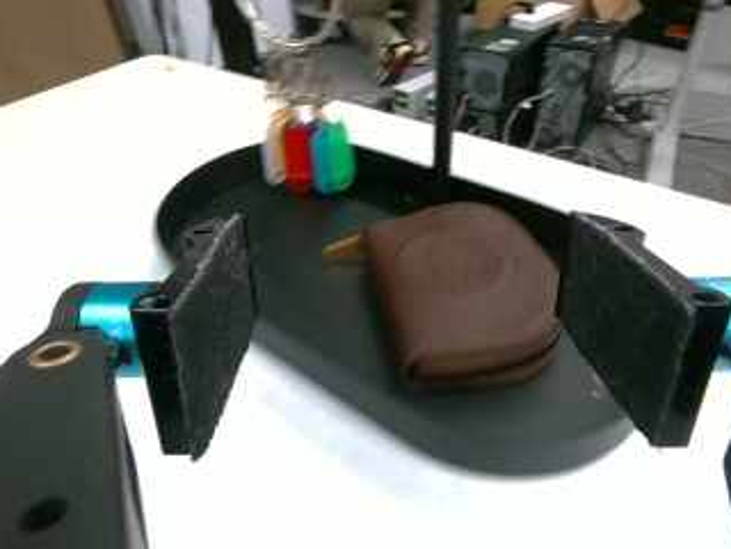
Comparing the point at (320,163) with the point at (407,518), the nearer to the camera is the point at (407,518).
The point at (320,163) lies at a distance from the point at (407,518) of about 22.3 cm.
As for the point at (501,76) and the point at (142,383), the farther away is the point at (501,76).
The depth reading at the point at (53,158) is 42.7 cm.
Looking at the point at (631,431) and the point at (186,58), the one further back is the point at (186,58).
